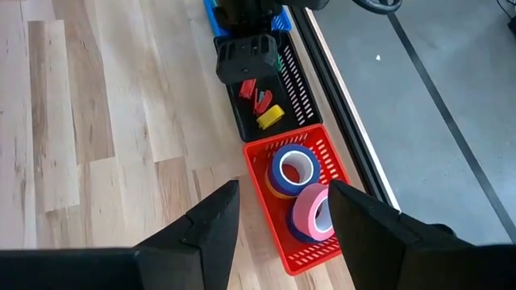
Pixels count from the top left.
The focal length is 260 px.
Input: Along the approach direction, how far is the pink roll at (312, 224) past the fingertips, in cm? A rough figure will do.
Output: 14
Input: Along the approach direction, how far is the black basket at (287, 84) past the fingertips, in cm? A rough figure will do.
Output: 31
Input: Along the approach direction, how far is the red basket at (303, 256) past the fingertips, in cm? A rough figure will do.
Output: 14
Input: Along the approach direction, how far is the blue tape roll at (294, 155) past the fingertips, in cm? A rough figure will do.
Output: 21
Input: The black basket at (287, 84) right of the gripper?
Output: yes
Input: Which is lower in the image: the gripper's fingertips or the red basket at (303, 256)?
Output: the red basket at (303, 256)
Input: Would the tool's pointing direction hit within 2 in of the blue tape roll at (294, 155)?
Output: no
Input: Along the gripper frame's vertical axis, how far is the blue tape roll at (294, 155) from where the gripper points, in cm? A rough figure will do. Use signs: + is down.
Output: 7
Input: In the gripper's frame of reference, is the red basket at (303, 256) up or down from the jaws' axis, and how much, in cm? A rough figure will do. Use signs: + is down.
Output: 18
